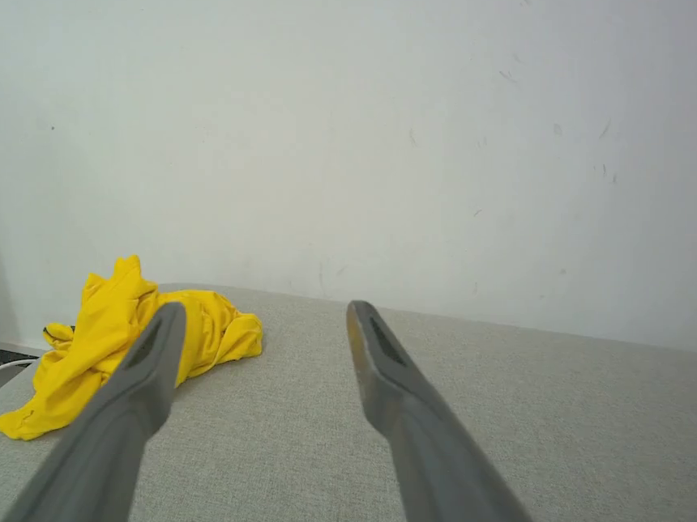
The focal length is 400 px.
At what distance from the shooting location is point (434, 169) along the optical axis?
0.646 meters

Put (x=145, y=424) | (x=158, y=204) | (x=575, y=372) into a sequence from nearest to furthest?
(x=145, y=424) < (x=575, y=372) < (x=158, y=204)

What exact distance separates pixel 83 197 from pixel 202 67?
346 millimetres

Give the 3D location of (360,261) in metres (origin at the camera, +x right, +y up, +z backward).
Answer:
(0.017, -0.002, -0.710)

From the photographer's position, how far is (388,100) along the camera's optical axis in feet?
2.006

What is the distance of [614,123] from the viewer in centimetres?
61.0

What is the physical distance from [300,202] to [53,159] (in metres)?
0.481

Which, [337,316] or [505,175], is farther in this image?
[505,175]

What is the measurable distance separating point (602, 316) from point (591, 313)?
0.019 m

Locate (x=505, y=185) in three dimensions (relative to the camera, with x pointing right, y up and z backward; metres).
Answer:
(0.233, 0.114, -0.650)

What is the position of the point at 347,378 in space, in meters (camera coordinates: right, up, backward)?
(-0.003, -0.114, -0.392)

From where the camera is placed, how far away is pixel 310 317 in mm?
510

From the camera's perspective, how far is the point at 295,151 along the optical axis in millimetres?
646

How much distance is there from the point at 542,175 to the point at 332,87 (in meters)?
0.338

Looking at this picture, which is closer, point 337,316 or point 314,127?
point 337,316

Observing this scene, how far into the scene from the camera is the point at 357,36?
1.904ft

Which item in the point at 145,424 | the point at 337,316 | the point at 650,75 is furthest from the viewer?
the point at 650,75

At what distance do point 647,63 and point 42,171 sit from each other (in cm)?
99.2

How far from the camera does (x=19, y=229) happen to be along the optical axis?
728 millimetres

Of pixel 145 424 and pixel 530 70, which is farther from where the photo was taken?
pixel 530 70

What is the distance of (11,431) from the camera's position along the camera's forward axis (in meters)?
0.282

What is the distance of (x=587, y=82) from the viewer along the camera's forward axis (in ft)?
1.943

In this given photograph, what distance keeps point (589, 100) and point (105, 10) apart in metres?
0.738
